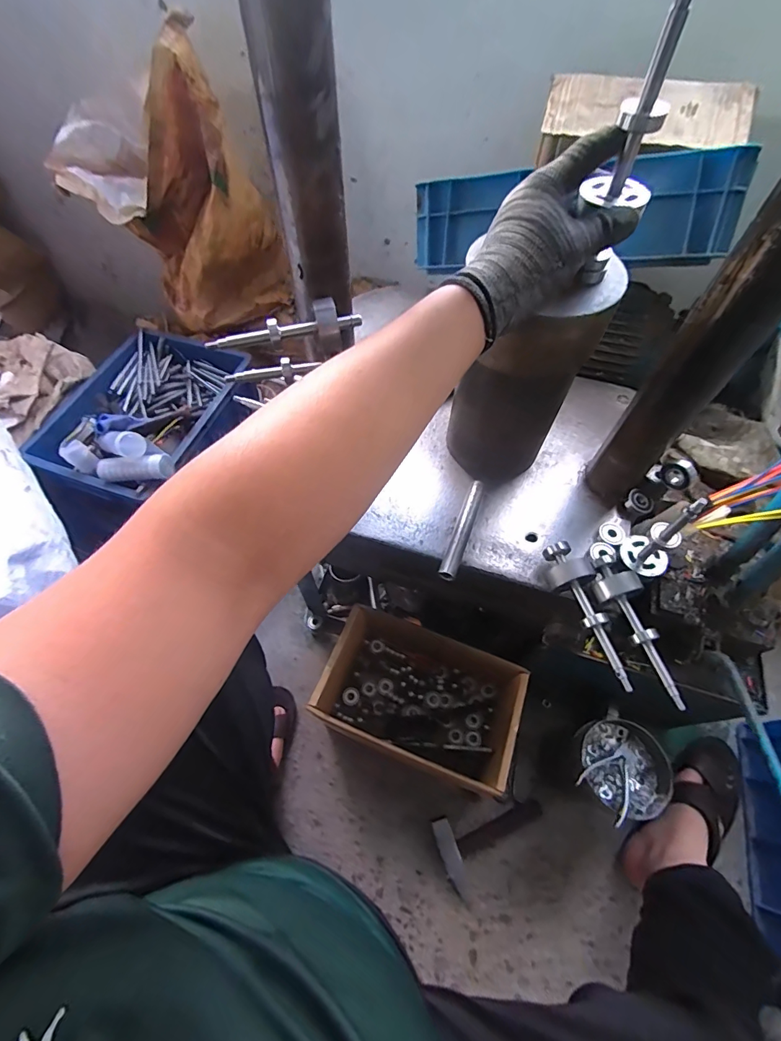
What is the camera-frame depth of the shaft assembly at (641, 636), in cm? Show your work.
Edge pixels: (593, 582), (686, 709)
Actual span across the view ≈ 16.6 cm
Span in the image = √((686 - 593)² + (709 - 582)²) = 157 px
Focal length ≈ 430 px
Depth = focal length × actual span / span in the image = 430 × 16.6 / 157 = 45.5 cm
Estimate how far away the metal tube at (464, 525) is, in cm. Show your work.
Edge pixels: (480, 482), (444, 580)
Actual span across the view ≈ 13.0 cm
Span in the image = √((480 - 444)² + (580 - 482)²) = 104 px
Depth = focal length × actual span / span in the image = 430 × 13.0 / 104 = 53.8 cm
